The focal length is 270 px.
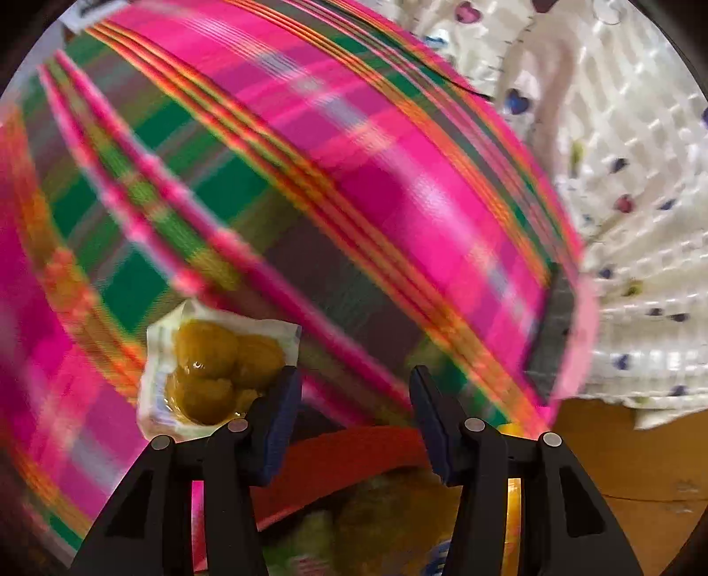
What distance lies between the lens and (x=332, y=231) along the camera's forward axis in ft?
0.502

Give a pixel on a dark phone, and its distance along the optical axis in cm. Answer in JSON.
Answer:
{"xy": [553, 319], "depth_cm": 23.7}

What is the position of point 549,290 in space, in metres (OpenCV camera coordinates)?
(0.220, -0.012, 0.247)

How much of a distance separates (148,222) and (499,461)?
0.179 meters

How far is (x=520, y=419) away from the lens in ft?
0.678

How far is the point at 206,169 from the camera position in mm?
126

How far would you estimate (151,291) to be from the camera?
108mm

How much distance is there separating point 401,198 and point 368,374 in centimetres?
11.8

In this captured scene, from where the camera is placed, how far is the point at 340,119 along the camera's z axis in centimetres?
16.7

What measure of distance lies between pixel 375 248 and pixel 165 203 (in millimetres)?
126

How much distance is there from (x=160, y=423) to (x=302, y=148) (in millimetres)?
176

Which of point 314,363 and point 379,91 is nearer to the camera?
point 314,363

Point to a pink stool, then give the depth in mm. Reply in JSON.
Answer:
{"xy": [584, 332], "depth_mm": 407}

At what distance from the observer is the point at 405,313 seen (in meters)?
0.166

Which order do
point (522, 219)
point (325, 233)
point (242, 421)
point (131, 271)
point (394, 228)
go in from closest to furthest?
point (242, 421) < point (131, 271) < point (325, 233) < point (394, 228) < point (522, 219)

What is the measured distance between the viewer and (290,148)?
0.487ft

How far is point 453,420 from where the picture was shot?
79 mm

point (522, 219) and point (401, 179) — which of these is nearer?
point (401, 179)

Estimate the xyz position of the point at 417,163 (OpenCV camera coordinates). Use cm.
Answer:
(5.1, -10.8, 19.1)
